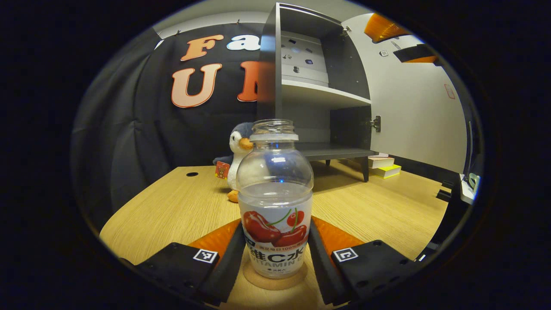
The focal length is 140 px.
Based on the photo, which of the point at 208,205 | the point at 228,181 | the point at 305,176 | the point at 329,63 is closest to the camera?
the point at 305,176

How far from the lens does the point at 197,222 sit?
0.241 m

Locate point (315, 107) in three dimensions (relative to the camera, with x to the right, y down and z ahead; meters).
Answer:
(0.171, -0.256, 0.580)

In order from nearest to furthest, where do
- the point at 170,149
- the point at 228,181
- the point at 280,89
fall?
the point at 280,89, the point at 228,181, the point at 170,149

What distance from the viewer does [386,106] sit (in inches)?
12.34

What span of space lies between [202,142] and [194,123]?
0.422 ft

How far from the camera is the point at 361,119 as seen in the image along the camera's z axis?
0.436 meters

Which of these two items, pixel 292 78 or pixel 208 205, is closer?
pixel 208 205

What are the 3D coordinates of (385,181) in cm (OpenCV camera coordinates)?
(44.2, 11.0, 44.1)

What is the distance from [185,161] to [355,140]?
2.845ft

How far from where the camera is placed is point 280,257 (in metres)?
0.094

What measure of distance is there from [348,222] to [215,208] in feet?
1.060

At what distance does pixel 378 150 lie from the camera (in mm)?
373

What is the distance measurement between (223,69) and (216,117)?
0.341 m

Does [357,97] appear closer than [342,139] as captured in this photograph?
Yes

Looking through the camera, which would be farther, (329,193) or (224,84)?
(224,84)

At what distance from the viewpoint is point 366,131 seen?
42.4 cm

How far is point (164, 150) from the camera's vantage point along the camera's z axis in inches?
25.16

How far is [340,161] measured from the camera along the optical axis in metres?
0.759

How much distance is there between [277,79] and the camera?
0.909 feet

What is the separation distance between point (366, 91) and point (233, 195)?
0.618 metres

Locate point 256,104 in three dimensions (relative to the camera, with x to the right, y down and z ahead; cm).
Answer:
(-11.6, -32.3, 69.2)

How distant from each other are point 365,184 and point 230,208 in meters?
0.458
